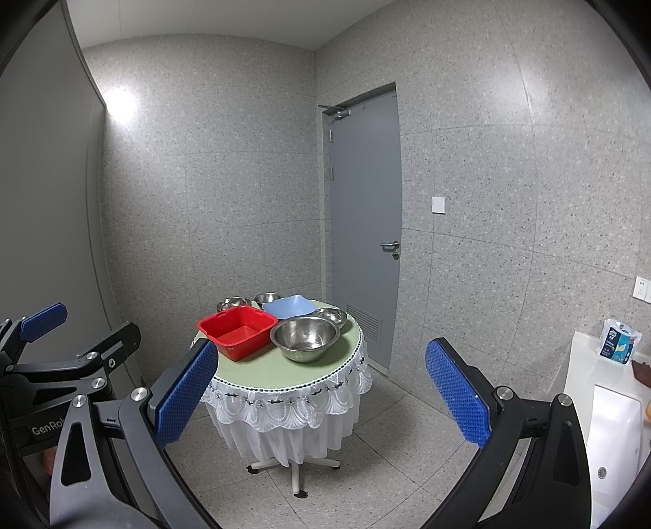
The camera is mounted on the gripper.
### What's the distance from my viewpoint to the surface at (387, 386)?
About 1.523 metres

### What's the distance from my viewpoint to the surface at (373, 318)?
About 1.806 metres

### What's the distance from my viewpoint to the surface at (448, 90)?
About 0.857 metres

### What's the distance from my viewpoint to the surface at (409, 117)?
About 1.137 metres

### What's the distance from my viewpoint to the surface at (478, 154)?
About 0.858 metres

